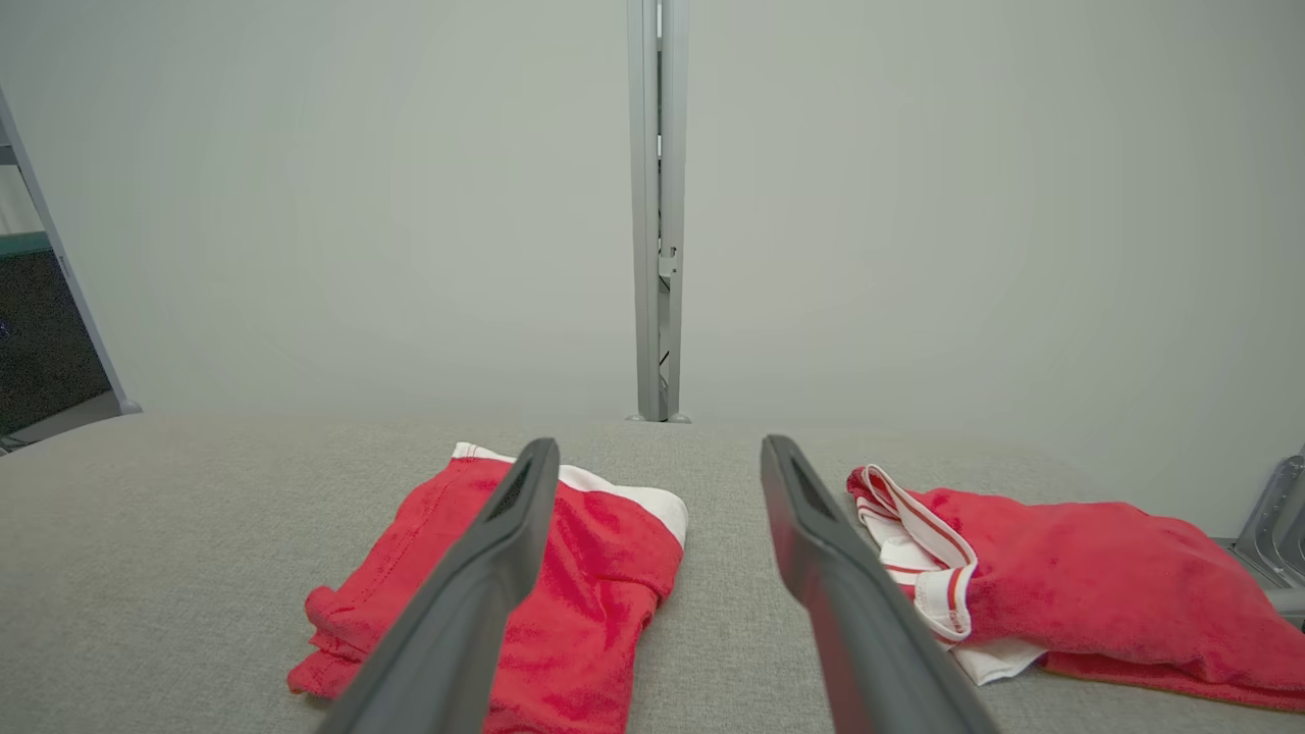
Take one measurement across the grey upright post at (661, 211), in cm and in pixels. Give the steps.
Physical size ≈ 7.2 cm
Edges: (632, 211), (684, 211)
Apparent size = 684 - 632 = 52 px
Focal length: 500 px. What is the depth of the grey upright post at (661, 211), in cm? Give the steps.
Depth = focal length × physical size / apparent size = 500 × 7.2 / 52 = 69.2 cm
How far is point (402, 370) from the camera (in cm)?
81.4
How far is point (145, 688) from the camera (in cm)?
22.8
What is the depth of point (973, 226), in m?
0.65
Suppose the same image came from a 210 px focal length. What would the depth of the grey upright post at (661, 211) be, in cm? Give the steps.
Depth = focal length × physical size / apparent size = 210 × 7.2 / 52 = 29.1 cm
